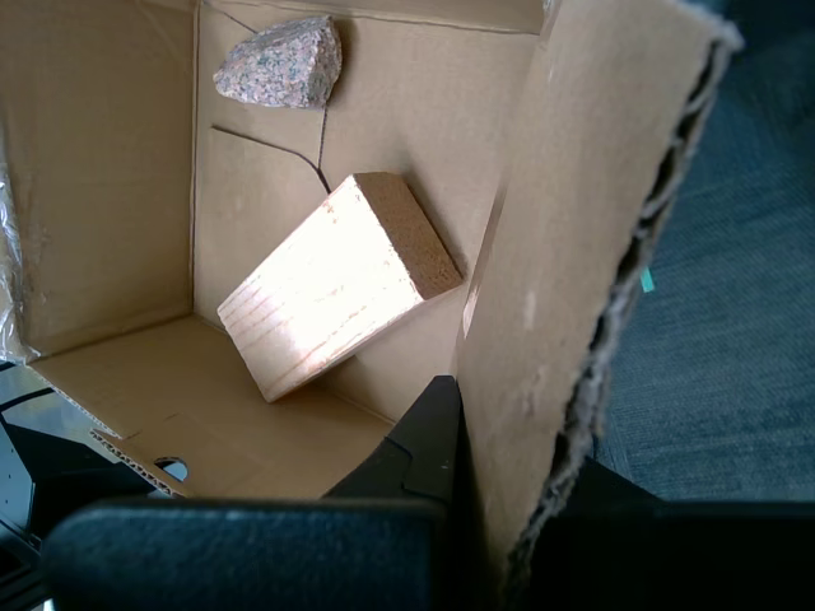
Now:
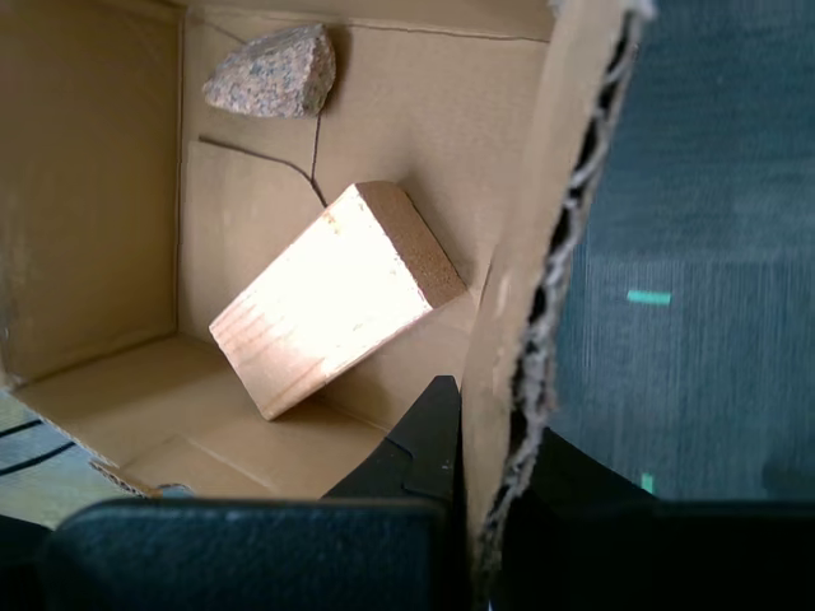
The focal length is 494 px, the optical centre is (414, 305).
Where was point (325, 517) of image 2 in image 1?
on the gripper
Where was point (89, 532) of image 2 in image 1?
on the gripper
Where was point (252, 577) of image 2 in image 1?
on the gripper
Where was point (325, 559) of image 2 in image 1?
on the gripper
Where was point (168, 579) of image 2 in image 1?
on the gripper
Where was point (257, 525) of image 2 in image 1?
on the gripper
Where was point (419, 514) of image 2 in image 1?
on the gripper
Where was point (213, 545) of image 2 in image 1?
on the gripper
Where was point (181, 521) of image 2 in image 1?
on the gripper
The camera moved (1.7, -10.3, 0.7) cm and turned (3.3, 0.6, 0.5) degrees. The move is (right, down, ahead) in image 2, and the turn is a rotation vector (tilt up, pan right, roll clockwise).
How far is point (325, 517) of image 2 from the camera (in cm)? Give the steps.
In image 1: it moves with the camera, so can't triangulate
Estimated depth ≈ 3.4 cm
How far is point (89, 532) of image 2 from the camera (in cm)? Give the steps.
In image 1: it moves with the camera, so can't triangulate
Estimated depth ≈ 3.4 cm
